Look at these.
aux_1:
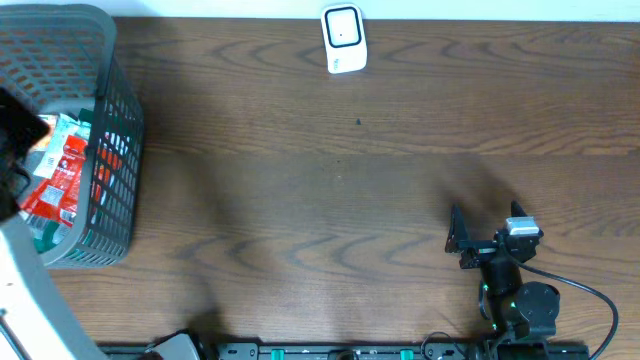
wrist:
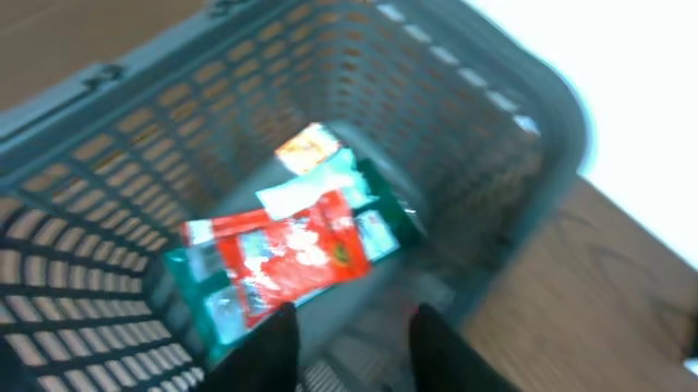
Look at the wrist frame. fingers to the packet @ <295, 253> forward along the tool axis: 286 mm
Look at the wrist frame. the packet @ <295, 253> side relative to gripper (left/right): left
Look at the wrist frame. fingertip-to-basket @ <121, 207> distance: 323 mm
